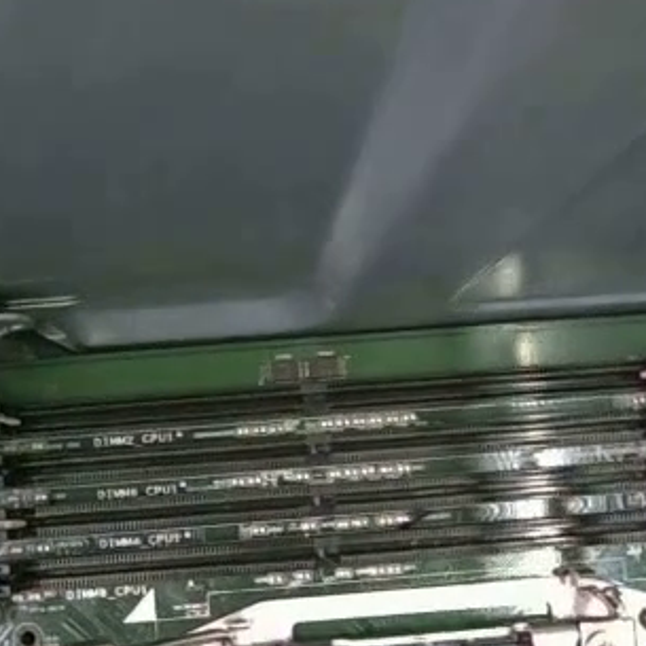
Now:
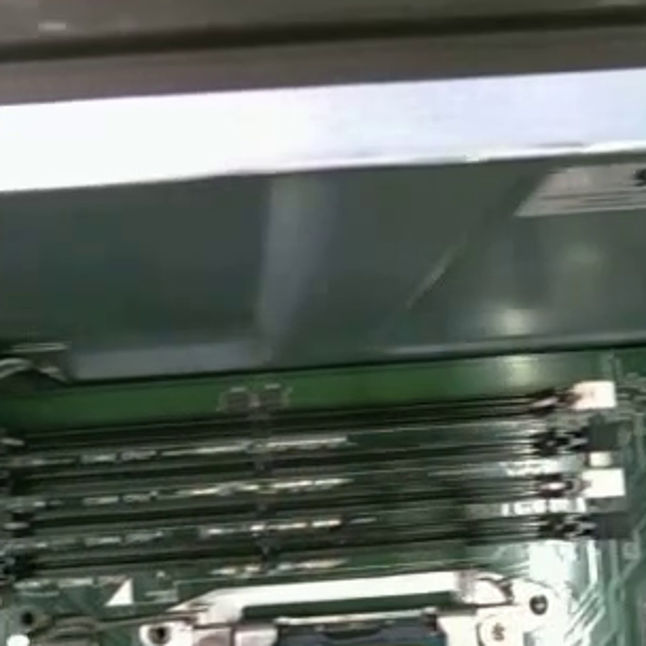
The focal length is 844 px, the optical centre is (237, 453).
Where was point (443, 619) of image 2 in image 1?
[538, 637]
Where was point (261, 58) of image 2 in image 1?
out of view
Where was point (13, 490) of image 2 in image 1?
[8, 480]
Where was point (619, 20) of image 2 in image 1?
out of view
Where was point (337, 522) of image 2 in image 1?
[407, 518]
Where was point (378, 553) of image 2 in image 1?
[456, 557]
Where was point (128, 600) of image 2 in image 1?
[151, 616]
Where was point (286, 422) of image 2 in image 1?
[346, 396]
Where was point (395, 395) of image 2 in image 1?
[475, 363]
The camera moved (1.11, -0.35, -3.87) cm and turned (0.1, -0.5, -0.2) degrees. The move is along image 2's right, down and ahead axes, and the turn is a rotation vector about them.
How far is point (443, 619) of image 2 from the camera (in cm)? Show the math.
Same point in image 1: (538, 637)
Lens distortion: small
With the camera's turn undone = (538, 637) rotated by (-0.1, 0.5, 0.2) degrees = (546, 640)
Shift in x = 546 − 443 = 103 px
Pixels from centre = 546 − 237 = 309 px
Depth = (focal length × move right − pixels from centre × move ahead) / shift = (844 × 1.11 − 309 × (-3.87)) / 103 = (936.84 − (-1195.83)) / 103 = 2132.67 / 103 = 20.7 cm
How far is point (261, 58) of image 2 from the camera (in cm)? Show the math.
Same point in image 1: out of view, so can't triangulate
Estimated depth ≈ 6.3 cm
